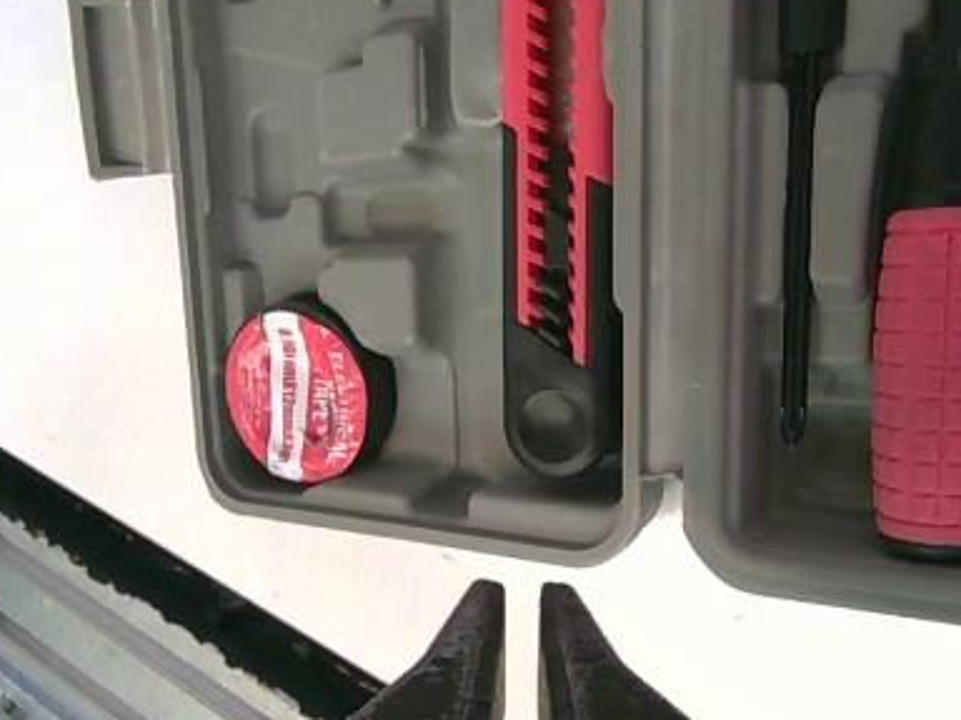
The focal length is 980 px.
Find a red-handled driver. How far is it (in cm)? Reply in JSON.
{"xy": [949, 281], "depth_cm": 15.2}
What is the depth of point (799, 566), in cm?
17.1
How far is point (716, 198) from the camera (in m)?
0.17
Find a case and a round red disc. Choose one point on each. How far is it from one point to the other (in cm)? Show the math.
Case: at (309, 63), depth ~ 22.4 cm
Round red disc: at (299, 386), depth ~ 23.2 cm
Offset across the image ~ 7.4 cm
Depth offset = 23.2 - 22.4 = 0.8 cm
Straight-line distance = sqrt(offset across the image**2 + depth offset**2) = sqrt(7.4**2 + 0.8**2) = 7.4 cm
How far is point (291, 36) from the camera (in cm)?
22.6
